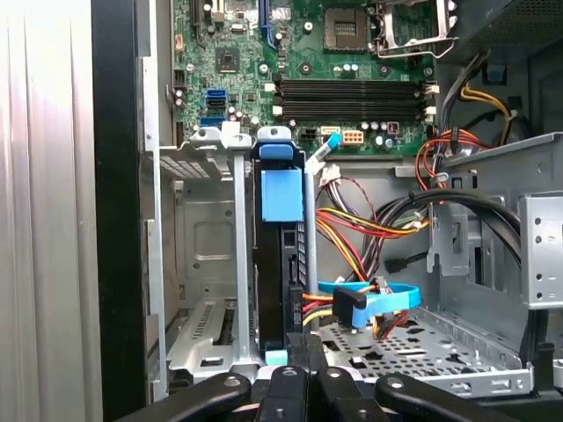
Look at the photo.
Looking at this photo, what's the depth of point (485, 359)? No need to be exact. From the viewpoint of this photo, point (485, 359) is 22 cm away.
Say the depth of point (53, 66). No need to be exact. Point (53, 66) lies at roughly 31 cm from the camera.
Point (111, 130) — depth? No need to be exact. From the viewpoint of this photo, point (111, 130) is 15 cm away.
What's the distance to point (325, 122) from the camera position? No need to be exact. Looking through the camera, point (325, 122) is about 32 cm away.
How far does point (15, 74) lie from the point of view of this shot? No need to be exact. Seen from the camera, point (15, 74) lies at a depth of 31 cm.
